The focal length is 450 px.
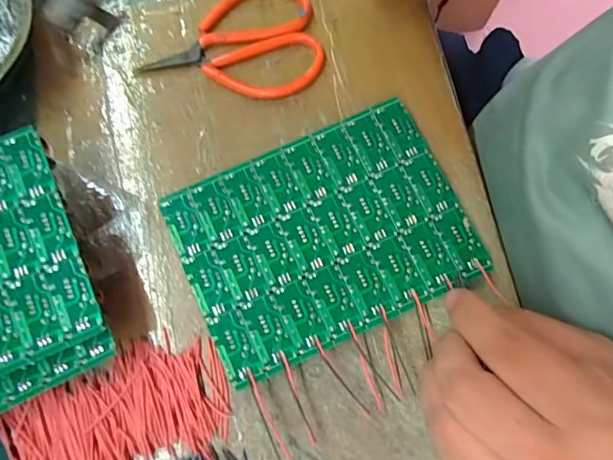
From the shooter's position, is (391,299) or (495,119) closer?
(391,299)

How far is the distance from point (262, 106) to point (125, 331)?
0.516 ft

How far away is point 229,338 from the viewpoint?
239mm

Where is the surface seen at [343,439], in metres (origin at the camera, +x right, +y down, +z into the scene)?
(0.020, 0.112, 0.239)

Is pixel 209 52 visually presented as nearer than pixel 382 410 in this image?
No

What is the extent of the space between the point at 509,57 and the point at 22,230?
41.5cm

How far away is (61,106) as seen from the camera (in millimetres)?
283

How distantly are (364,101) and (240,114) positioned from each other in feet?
0.259

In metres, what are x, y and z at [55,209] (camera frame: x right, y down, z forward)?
(-0.127, -0.010, 0.226)

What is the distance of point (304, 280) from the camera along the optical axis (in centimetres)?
24.5

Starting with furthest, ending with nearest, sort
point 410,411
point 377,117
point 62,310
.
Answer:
point 377,117
point 410,411
point 62,310

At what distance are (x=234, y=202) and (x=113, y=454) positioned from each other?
0.146 m

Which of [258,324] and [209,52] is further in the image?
[209,52]

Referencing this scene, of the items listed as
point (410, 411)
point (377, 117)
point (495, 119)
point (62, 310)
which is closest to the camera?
point (62, 310)

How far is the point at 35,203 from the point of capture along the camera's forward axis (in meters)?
0.226

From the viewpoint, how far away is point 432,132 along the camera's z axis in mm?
276

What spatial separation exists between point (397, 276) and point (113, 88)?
0.700 feet

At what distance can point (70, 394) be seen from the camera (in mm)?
239

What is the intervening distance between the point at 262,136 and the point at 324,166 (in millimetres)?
47

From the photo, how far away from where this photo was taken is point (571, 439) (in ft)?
0.543

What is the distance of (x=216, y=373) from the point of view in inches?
9.73

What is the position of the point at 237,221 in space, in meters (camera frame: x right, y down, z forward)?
(-0.039, -0.005, 0.252)

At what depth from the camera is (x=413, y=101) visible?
0.930 feet
